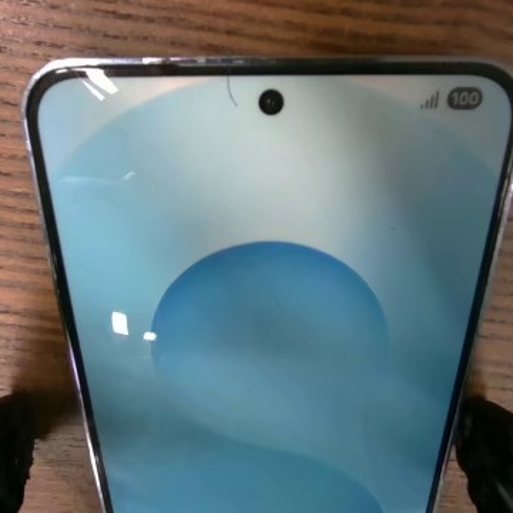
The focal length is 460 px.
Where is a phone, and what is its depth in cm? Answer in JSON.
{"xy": [274, 191], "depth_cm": 6.8}
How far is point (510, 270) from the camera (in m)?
0.08
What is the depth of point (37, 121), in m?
0.07
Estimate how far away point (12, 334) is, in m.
0.09
